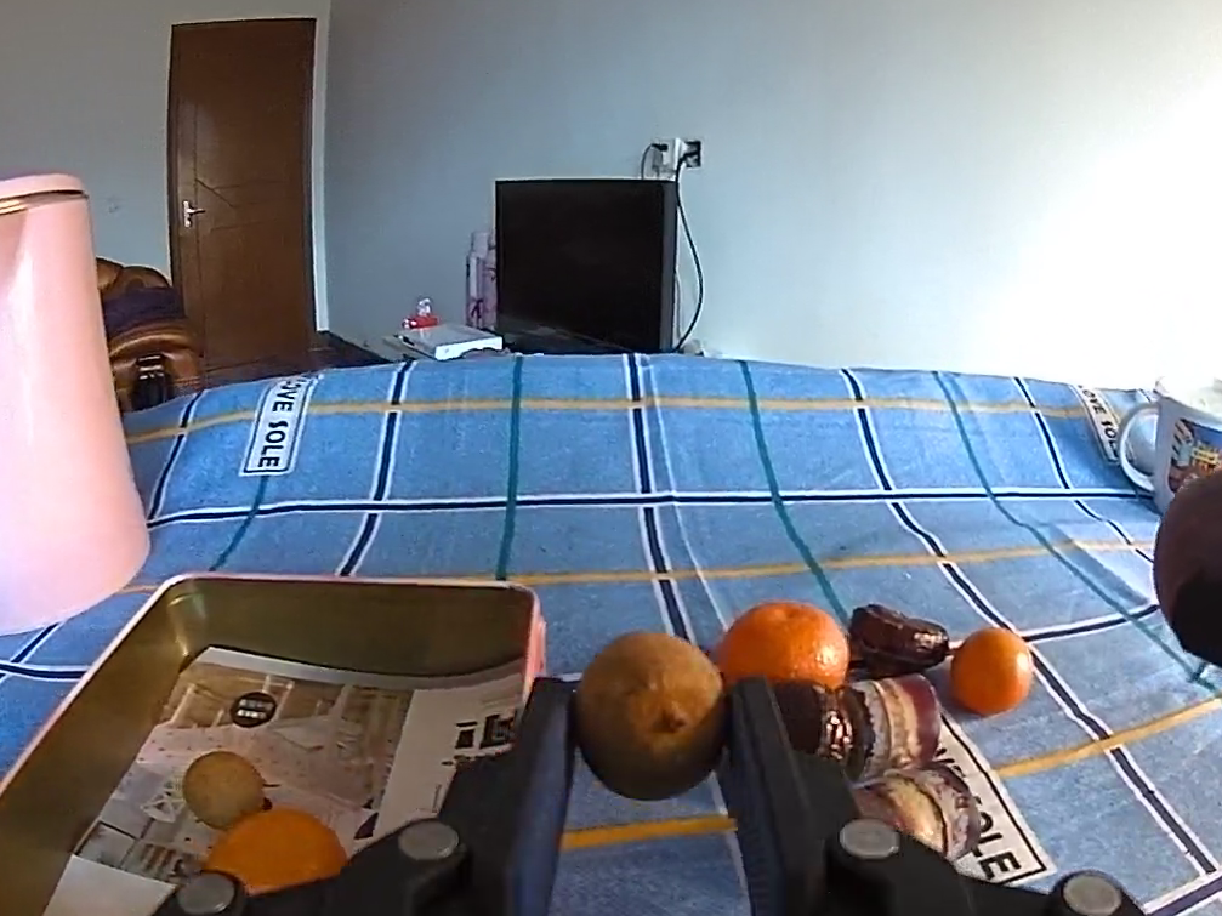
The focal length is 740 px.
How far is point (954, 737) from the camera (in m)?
0.251
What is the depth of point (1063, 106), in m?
1.006
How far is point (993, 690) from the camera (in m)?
0.255
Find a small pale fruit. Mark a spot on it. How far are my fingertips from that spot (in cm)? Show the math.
Where the fingertips would meet: at (647, 706), depth ≈ 13.1 cm
Small pale fruit: at (653, 692), depth ≈ 10.8 cm
Forward = object depth - fingertip depth = 10.8 - 13.1 = -2.3 cm
Right of the fingertips ≈ 0.1 cm
Down from the fingertips ≈ -0.8 cm
Straight-line distance = √(forward² + right² + down²) = √((-2.3)² + 0.1² + (-0.8)²) = 2.4 cm
